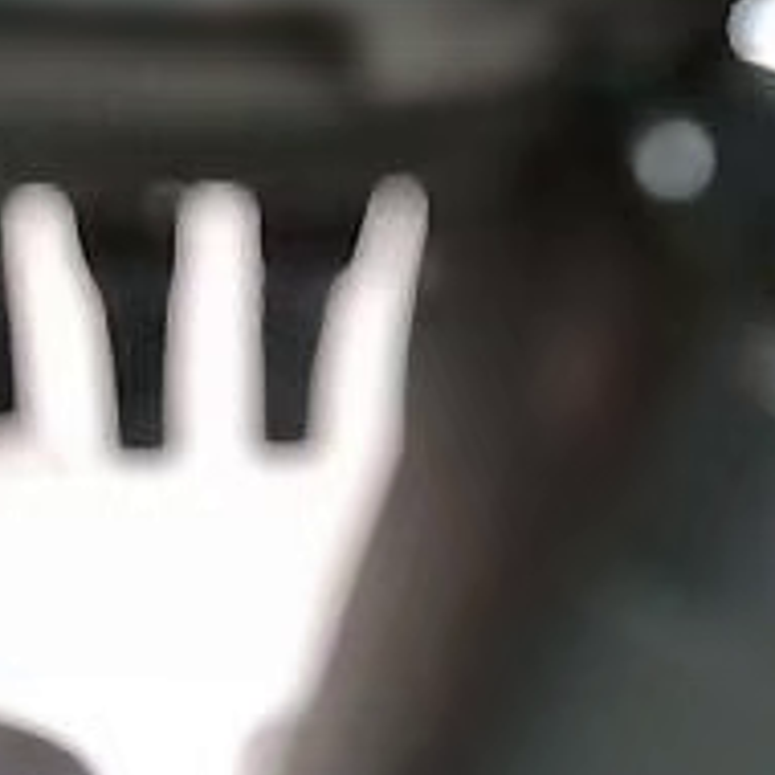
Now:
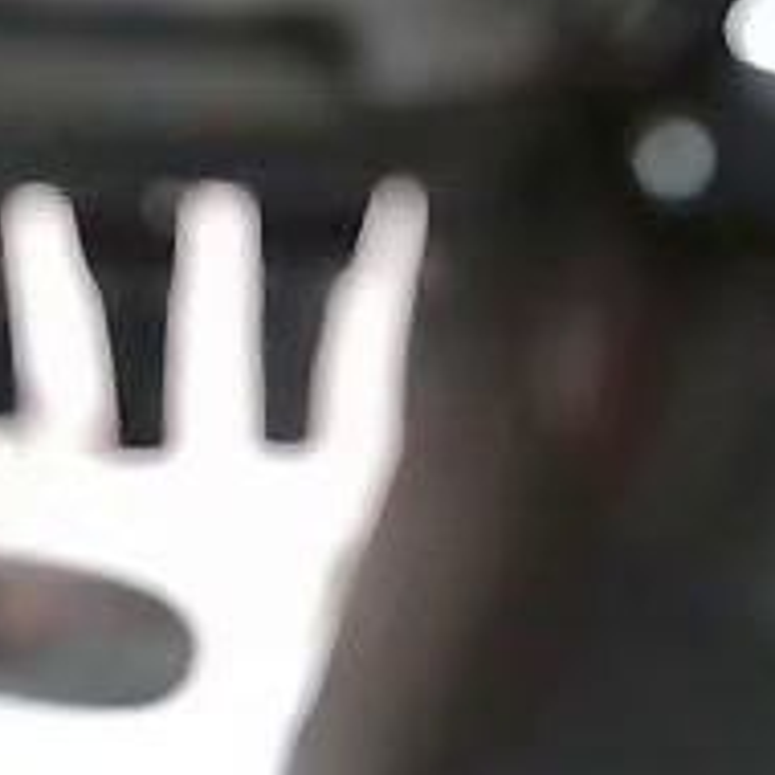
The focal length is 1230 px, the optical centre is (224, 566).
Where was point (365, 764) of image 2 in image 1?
on the gripper
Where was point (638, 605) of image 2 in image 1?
on the gripper
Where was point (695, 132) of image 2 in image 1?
on the gripper
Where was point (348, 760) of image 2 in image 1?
on the gripper
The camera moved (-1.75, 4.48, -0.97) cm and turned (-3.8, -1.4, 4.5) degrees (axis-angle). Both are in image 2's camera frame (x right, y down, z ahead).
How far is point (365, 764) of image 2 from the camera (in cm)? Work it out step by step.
Match in image 1: it moves with the camera, so can't triangulate
Depth by eye ≈ 6.7 cm
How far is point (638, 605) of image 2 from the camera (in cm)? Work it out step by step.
Match in image 1: it moves with the camera, so can't triangulate
Depth by eye ≈ 5.2 cm
